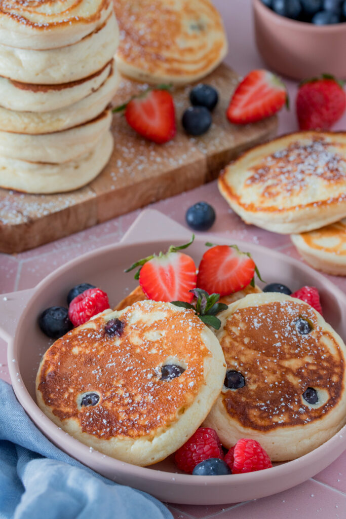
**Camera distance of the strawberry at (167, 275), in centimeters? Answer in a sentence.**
Looking through the camera, the strawberry at (167, 275) is about 49.2 centimeters away.

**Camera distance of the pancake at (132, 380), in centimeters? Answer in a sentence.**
Looking through the camera, the pancake at (132, 380) is about 44.6 centimeters away.

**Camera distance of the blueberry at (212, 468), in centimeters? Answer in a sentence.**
Looking through the camera, the blueberry at (212, 468) is about 42.5 centimeters away.

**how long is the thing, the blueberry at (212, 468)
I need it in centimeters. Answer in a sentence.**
Measured end to end, the blueberry at (212, 468) is approximately 1.7 centimeters.

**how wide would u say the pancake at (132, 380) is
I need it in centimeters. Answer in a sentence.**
A grasp on the pancake at (132, 380) requires a jaw opening of about 9.5 centimeters.

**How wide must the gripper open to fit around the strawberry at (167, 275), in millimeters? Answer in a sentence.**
The physical width of the strawberry at (167, 275) comes out to 31 millimeters.

